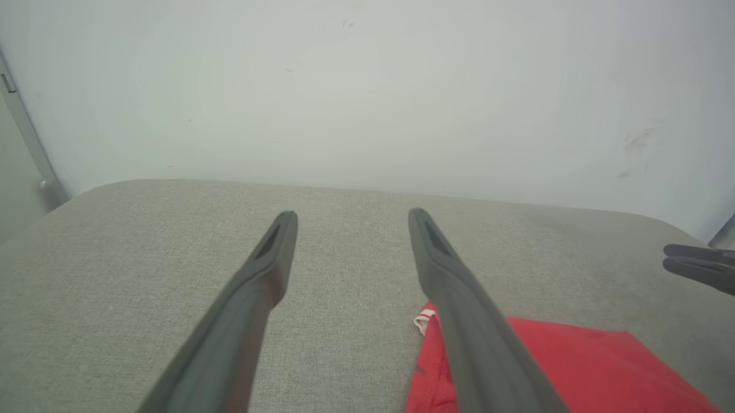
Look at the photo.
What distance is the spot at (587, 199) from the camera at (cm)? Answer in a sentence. Its depth is about 75.3 cm.
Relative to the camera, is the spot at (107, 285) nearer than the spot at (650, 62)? Yes.
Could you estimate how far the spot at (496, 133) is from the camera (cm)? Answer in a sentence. It's roughly 64.0 cm from the lens.
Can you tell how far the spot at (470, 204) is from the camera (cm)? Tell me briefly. Roughly 49.1 cm from the viewpoint.
